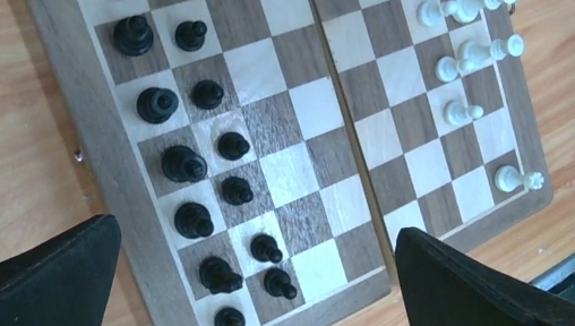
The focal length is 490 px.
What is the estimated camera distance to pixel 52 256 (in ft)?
0.34

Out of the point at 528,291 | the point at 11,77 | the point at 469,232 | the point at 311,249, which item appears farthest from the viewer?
the point at 469,232

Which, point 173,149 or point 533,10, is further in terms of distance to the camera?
point 533,10

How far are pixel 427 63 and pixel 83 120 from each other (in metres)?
0.21

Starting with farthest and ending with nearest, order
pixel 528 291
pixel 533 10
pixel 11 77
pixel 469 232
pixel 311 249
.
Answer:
1. pixel 533 10
2. pixel 469 232
3. pixel 311 249
4. pixel 11 77
5. pixel 528 291

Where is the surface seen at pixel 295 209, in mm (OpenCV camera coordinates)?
(4, 27, 285)

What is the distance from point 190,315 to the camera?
264 millimetres

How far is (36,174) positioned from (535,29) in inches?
14.47

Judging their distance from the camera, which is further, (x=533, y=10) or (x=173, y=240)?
(x=533, y=10)

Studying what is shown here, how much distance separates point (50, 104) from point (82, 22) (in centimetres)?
5.0

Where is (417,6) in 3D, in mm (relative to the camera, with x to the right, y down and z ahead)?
(80, -98, 312)

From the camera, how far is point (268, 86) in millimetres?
274

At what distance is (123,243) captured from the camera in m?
0.25

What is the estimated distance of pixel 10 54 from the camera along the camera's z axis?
24.6 centimetres

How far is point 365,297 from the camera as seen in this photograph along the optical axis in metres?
0.31

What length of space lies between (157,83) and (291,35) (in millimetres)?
80

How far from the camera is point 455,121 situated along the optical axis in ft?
1.06

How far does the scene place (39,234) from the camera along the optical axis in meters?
0.25

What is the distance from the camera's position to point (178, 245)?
259 millimetres

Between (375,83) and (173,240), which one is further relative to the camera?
(375,83)

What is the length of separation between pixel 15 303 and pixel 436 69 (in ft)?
0.94

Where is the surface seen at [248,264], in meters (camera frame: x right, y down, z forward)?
(-0.023, 0.057, 0.275)

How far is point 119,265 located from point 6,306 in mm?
199
